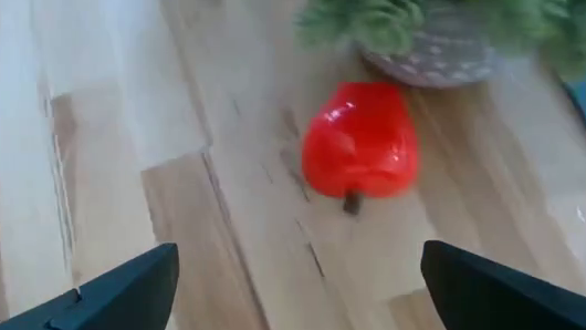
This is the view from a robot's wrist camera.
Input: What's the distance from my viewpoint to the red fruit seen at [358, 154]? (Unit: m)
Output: 0.159 metres
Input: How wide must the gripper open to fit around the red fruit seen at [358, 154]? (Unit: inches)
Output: 2.0 inches
